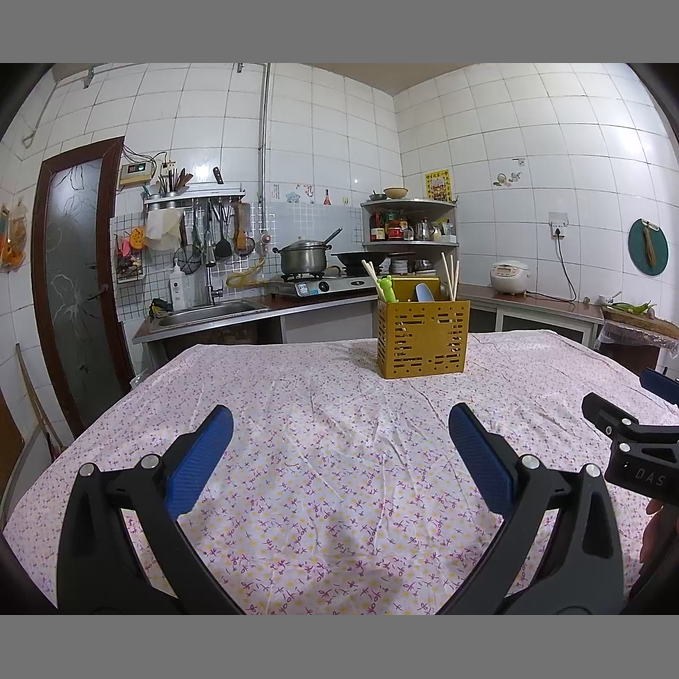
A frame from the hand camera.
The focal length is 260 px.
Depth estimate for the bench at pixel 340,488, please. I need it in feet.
0.7 feet, roughly.

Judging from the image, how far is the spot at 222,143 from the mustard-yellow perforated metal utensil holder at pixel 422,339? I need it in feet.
Looks like 5.5 feet.

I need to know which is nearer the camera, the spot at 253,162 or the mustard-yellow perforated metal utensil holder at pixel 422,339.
The mustard-yellow perforated metal utensil holder at pixel 422,339 is closest.

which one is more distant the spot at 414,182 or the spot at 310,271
The spot at 414,182 is the farther one.

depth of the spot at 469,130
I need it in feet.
Somewhere near 4.6 feet.

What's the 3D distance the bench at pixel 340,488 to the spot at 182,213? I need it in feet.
About 4.7 feet.

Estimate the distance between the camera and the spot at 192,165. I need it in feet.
It's roughly 3.7 feet from the lens.

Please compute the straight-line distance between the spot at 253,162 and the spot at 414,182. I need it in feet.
Around 4.7 feet.

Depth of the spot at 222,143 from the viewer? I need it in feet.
Roughly 3.9 feet.

